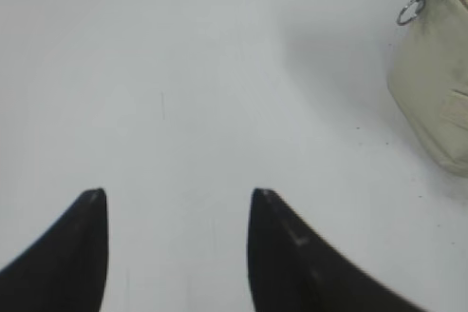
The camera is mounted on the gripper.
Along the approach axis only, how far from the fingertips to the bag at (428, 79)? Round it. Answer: 28 centimetres
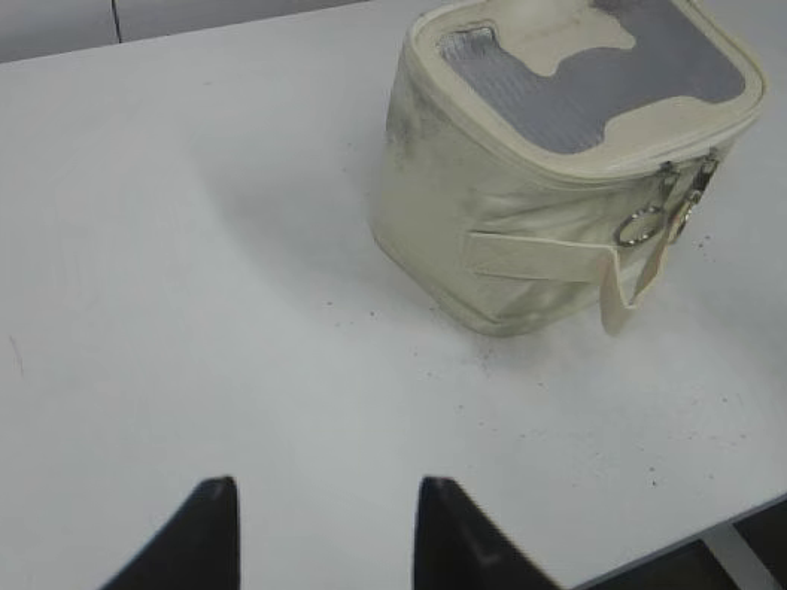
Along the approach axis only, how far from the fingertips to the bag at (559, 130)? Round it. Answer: 28 centimetres
